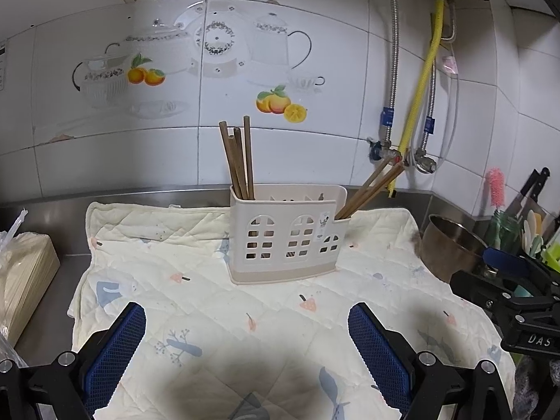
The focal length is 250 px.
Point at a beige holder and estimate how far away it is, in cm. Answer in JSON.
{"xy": [286, 236], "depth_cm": 36.6}
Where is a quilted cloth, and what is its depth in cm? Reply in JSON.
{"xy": [256, 376], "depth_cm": 25.5}
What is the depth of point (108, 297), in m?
0.323
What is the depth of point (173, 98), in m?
0.370
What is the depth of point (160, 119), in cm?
38.3
